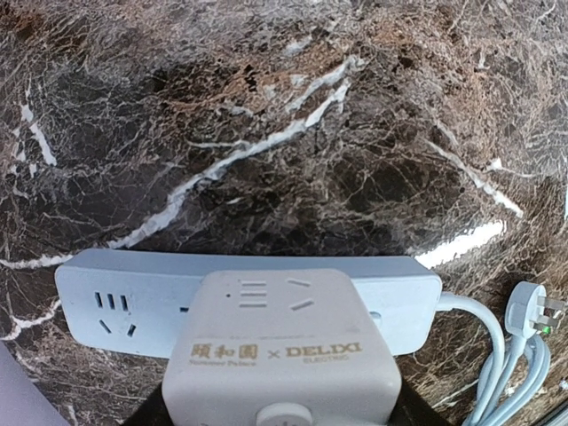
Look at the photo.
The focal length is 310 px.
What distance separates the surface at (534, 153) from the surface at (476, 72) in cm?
6.4 centimetres

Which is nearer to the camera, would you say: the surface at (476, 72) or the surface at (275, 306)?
the surface at (275, 306)

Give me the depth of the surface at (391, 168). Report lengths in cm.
13.1 centimetres

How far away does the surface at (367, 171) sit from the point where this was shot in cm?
13.1 centimetres

